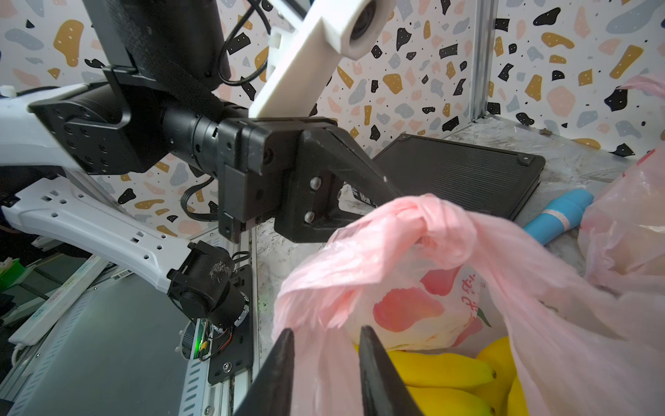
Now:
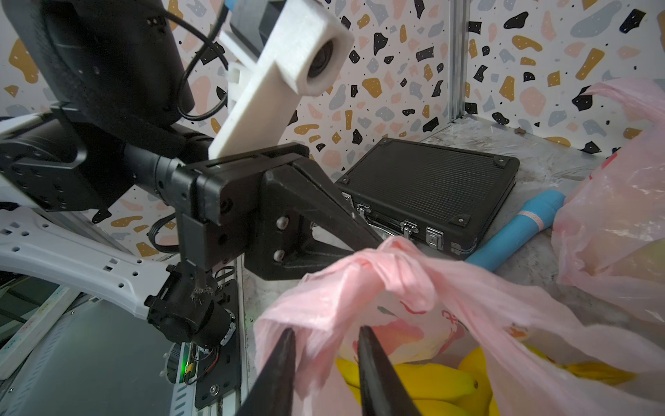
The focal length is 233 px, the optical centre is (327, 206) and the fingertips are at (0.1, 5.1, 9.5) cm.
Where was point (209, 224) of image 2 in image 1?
[250, 174]
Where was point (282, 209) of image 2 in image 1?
[317, 168]
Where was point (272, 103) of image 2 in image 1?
[310, 67]
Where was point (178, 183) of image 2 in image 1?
[224, 133]
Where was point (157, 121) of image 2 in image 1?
[201, 82]
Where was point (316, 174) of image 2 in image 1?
[348, 140]
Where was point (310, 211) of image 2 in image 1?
[344, 171]
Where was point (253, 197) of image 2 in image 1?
[290, 155]
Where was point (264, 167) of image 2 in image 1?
[302, 127]
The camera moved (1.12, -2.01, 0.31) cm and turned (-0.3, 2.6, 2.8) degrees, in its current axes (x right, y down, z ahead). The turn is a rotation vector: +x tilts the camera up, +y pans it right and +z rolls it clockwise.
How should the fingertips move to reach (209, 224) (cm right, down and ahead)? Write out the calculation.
Match in image 1: (250, 174)
Lens distortion: small, but non-square pixels can throw off triangulation
Depth by eye ≈ 11.1 cm
Right of the camera = (x - centre x) * depth / focal length = (209 - 327) * 11.1 / 233 = -5.6 cm
Down from the camera = (y - centre y) * depth / focal length = (224 - 206) * 11.1 / 233 = 0.9 cm
From the fingertips = (right, down, depth) - fingertips = (-5.6, 0.9, 11.1) - (0.1, 5.1, 9.5) = (-5.7, -4.2, 1.6) cm
Would the fingertips close on that exact spot? no
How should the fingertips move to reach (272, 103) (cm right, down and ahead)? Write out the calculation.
Match in image 1: (310, 67)
Lens distortion: small
Without the rotation = (310, 67) rotated by (0.3, -2.6, -2.8) degrees = (292, 66)
Parallax in y = 66 - 103 = -37 px
Pixels from centre = 66 - 206 = -140 px
Depth = (focal length * move down - pixels from centre * move ahead) / parallax = (233 * (-2.01) - (-140) * 0.31) / (-37) = (-468.33 - (-43.4)) / (-37) = -424.93 / (-37) = 11.5 cm
Right of the camera ≈ -2.7 cm
Down from the camera ≈ -4.7 cm
From the fingertips = (right, down, depth) - fingertips = (-2.7, -4.7, 11.5) - (0.1, 5.1, 9.5) = (-2.8, -9.8, 2.0) cm
Would the fingertips close on that exact spot? no
